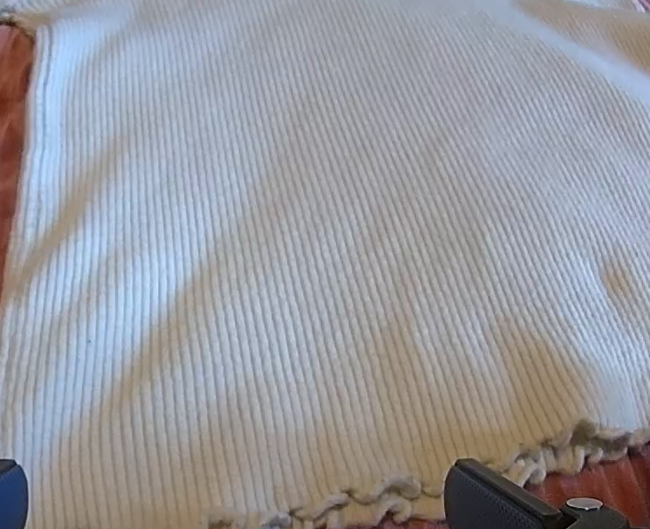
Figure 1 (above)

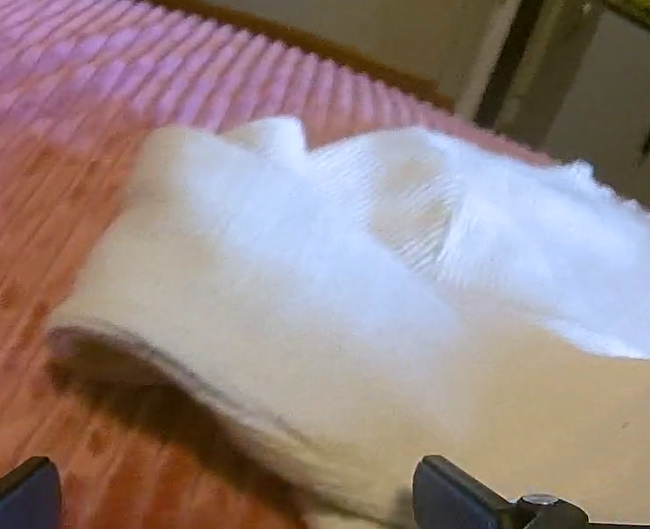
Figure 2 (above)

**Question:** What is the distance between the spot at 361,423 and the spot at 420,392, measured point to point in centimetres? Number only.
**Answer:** 2.1

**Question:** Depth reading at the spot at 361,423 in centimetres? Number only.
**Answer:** 16.0

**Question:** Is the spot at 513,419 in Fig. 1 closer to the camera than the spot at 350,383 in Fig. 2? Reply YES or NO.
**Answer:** NO

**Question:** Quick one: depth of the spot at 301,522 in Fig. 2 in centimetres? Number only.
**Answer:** 17.0

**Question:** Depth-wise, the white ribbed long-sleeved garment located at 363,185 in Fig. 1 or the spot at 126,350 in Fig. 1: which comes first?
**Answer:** spot at 126,350 in Fig. 1

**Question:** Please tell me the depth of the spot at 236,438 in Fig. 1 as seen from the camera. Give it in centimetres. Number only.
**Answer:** 24.3

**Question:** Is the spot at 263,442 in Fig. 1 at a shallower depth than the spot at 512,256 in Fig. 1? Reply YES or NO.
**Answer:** YES

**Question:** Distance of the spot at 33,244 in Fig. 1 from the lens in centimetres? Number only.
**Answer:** 28.2

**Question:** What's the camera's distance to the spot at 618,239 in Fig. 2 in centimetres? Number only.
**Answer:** 33.7

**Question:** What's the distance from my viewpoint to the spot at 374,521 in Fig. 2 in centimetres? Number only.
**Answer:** 16.3

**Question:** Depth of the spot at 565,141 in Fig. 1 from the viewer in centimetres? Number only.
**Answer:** 33.8

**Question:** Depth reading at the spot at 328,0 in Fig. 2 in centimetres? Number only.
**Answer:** 163.6

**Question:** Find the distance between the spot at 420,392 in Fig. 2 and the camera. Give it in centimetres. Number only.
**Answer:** 17.1

